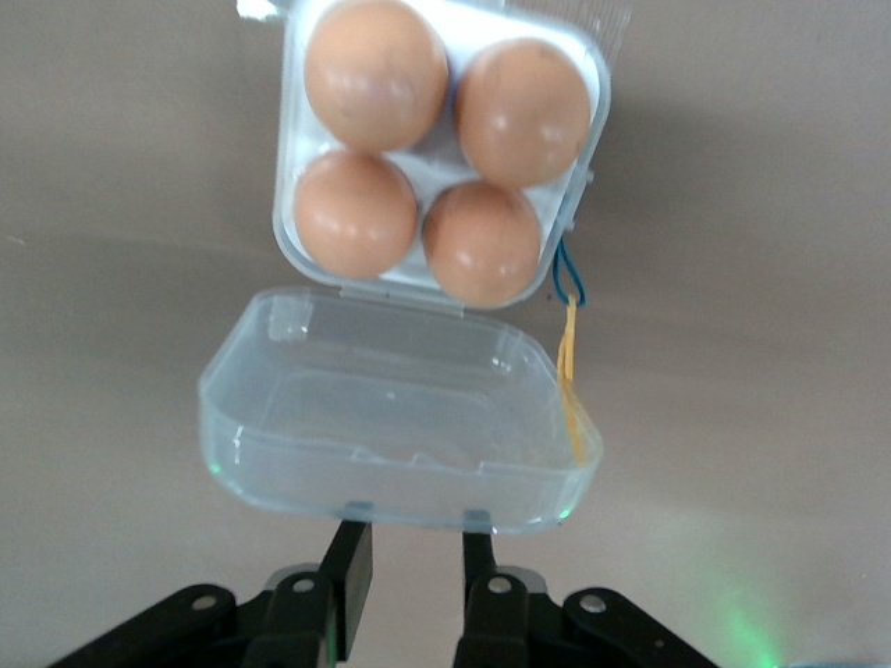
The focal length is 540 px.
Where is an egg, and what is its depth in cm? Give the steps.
Pixel: (376, 66)
Edge pixels: (304, 76), (447, 76)
Apparent size = 447 - 304 = 143 px
True size ≈ 4.1 cm
Depth = focal length * true size / apparent size = 540 * 4.1 / 143 = 15.5 cm
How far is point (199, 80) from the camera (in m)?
0.19
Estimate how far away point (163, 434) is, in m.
0.29
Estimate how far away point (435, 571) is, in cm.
38.6
